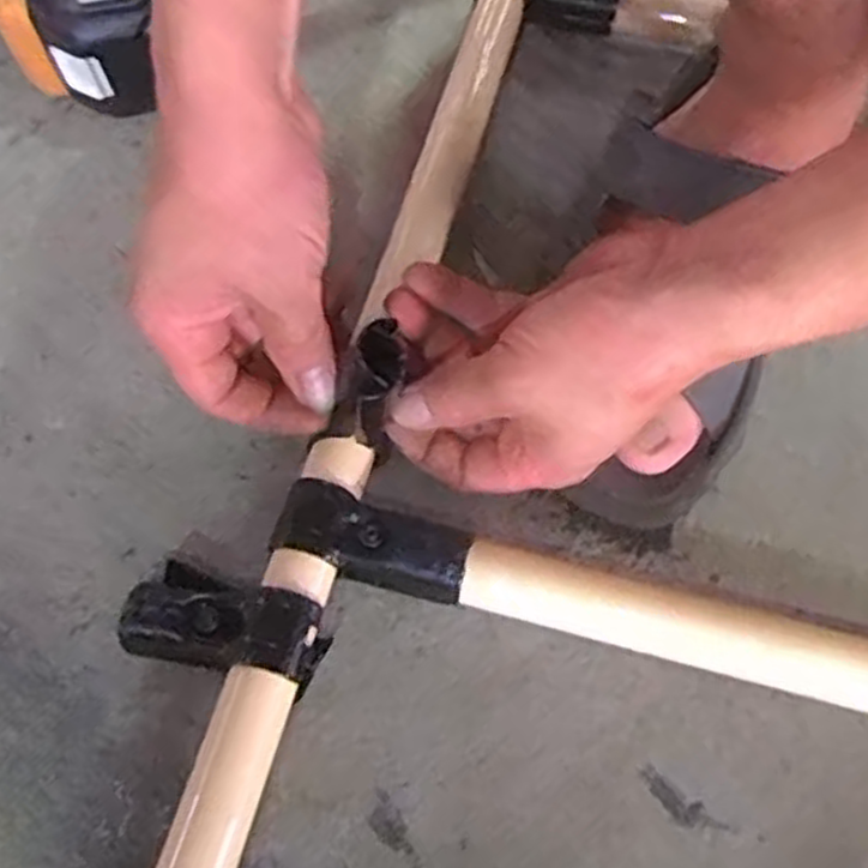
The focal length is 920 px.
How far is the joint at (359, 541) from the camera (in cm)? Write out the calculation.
Edge pixels: (282, 511), (462, 575)
True size ≈ 8.1 cm
Apparent size = √((462 - 282)² + (575 - 511)²) = 191 px
Distance = focal length · true size / apparent size = 920 · 8.1 / 191 = 39.0 cm
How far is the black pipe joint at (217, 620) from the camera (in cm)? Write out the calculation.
Edge pixels: (126, 597), (320, 662)
True size ≈ 8.4 cm
Apparent size = √((320 - 126)² + (662 - 597)²) = 205 px
Distance = focal length · true size / apparent size = 920 · 8.4 / 205 = 37.7 cm
